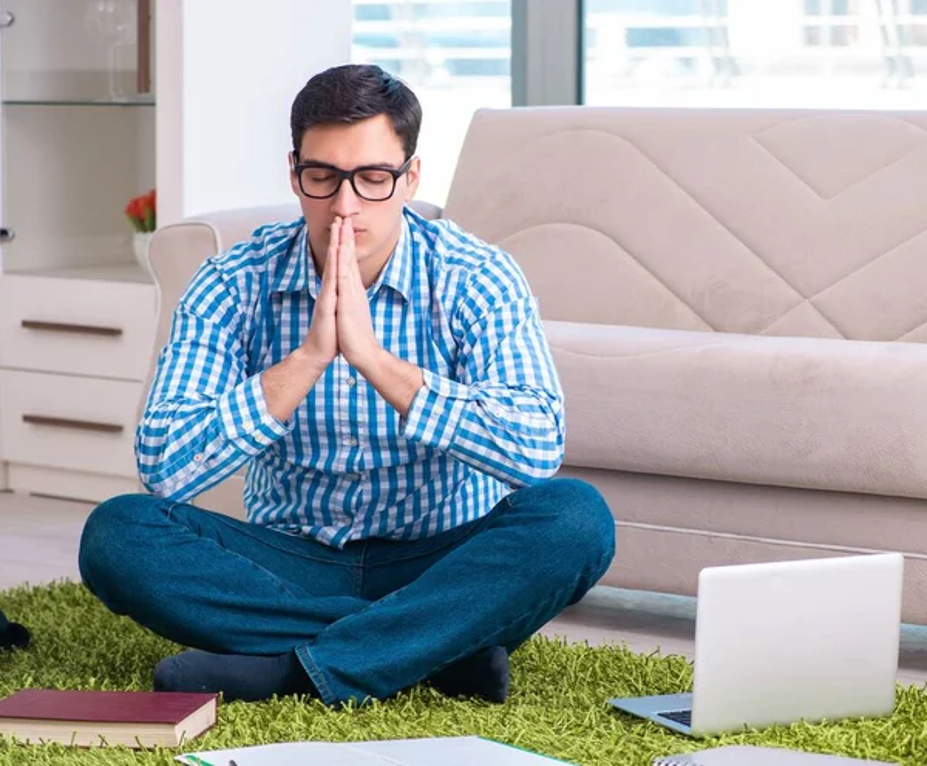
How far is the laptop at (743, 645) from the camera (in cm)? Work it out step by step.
Edges: (610, 702), (896, 680)
Actual size ≈ 32.8 cm
Apparent size = sqrt((896 - 610)^2 + (702 - 680)^2) = 287 px
Focal length ≈ 2610 px
Depth = focal length * actual size / apparent size = 2610 * 32.8 / 287 = 298.3 cm
